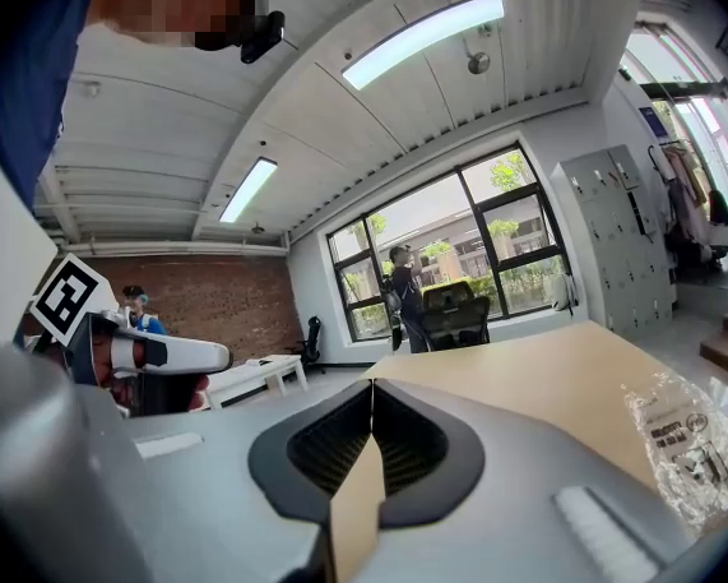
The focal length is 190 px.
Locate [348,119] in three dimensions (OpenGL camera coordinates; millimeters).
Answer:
(-171, 1644, -1457)

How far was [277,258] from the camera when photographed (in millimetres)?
3690

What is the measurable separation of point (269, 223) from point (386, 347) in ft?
9.268

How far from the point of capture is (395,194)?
2593mm

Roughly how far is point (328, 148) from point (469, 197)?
180.0cm

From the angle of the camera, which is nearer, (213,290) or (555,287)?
(555,287)

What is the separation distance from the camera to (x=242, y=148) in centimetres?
141.4

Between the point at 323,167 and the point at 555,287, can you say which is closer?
the point at 555,287

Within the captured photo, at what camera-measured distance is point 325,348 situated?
344.0cm

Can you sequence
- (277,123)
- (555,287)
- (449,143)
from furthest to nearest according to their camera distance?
(449,143), (555,287), (277,123)

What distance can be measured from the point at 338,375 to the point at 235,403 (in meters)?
1.671

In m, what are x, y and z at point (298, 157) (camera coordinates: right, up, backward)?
(-0.737, 1.470, -1.812)

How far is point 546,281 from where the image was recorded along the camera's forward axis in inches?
67.89

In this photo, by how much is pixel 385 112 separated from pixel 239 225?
8.862 feet

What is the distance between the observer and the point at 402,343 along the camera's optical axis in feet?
8.221

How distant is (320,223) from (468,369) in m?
3.159

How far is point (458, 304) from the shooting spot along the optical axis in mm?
1067

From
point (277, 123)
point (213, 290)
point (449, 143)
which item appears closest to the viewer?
point (277, 123)

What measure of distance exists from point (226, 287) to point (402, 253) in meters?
2.805

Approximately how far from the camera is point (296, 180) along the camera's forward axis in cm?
219.3

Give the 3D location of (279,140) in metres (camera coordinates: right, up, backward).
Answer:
(-0.841, 1.453, -1.501)

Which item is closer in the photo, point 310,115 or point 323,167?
point 310,115

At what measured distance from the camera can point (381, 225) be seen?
2912 millimetres
